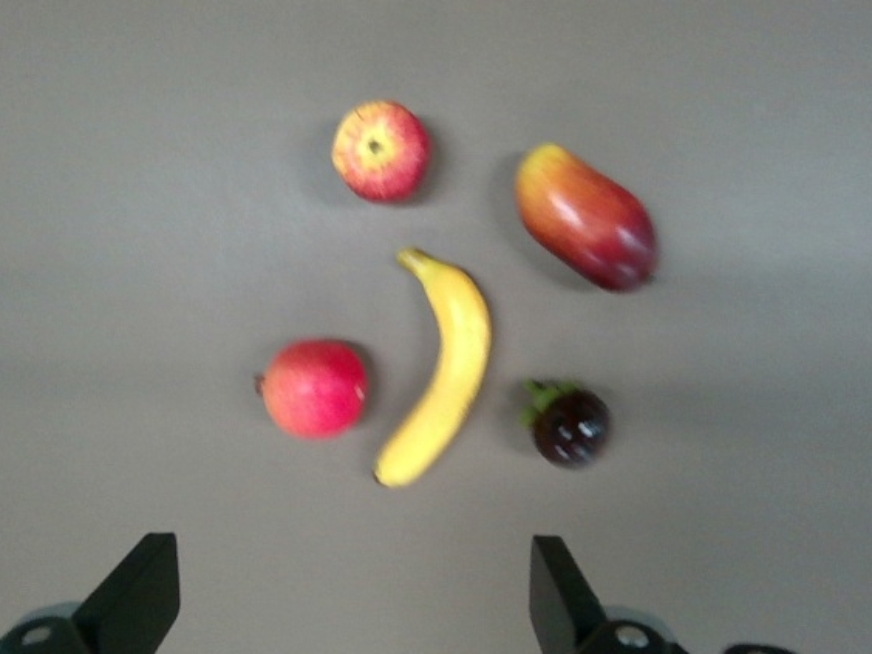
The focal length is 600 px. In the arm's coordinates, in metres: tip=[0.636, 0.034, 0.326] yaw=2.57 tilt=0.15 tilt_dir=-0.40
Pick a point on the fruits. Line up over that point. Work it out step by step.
Fruits: pixel (422, 439)
Going straight down, the gripper lands at: (435, 376)
Gap right in the image: about -0.010 m
Gap up in the image: about -0.049 m
Image right, in the arm's axes = (cos(yaw), sin(yaw)) = (cos(2.57), sin(2.57)) = (-0.841, 0.541)
Image up, in the arm's axes = (-sin(yaw), cos(yaw)) = (-0.541, -0.841)
Move = gap right * image right + gap up * image up = -0.010 * (-0.841, 0.541) + (-0.049) * (-0.541, -0.841) = (0.035, 0.036) m
Target = tip + move = (0.636, 0.034) + (0.035, 0.036) = (0.671, 0.070) m
Length of the move = sqrt(0.035^2 + 0.036^2) = 0.050 m
Lined up to begin with (within 0.02 m)? 0.050 >= 0.02, so no
